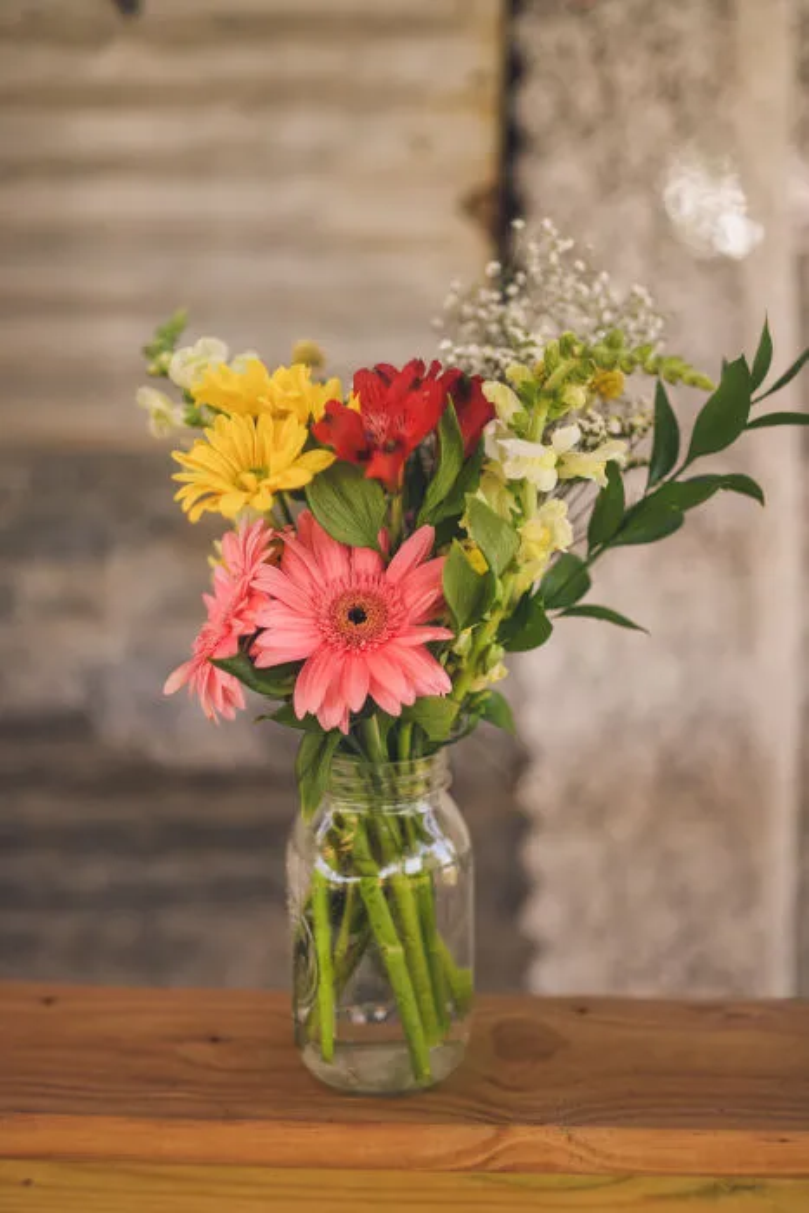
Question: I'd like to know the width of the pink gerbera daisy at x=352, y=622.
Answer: 10.4 cm.

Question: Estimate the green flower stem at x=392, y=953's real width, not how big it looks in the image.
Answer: 1.1 cm.

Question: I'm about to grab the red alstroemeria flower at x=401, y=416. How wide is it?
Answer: 8.0 cm.

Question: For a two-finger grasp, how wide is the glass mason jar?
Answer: 9.6 cm.

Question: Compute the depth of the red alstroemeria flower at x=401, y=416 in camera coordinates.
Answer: 85.1 cm.

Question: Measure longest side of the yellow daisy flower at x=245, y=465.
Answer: 7.7 cm.

